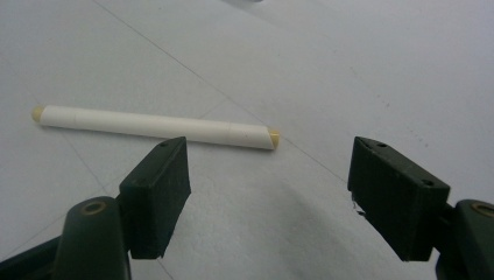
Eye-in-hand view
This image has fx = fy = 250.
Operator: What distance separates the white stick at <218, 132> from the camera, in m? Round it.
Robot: 0.15 meters
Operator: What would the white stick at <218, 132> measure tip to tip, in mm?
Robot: 146 millimeters
